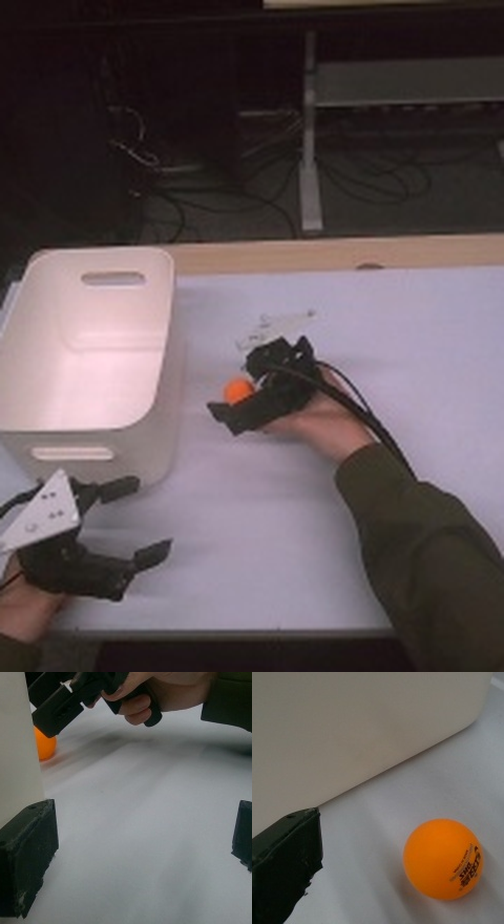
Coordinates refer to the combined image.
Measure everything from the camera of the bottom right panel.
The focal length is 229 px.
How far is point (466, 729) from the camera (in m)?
0.206
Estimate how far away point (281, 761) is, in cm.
11.7
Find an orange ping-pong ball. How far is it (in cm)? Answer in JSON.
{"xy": [443, 858], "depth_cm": 10.1}
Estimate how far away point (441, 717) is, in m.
0.163
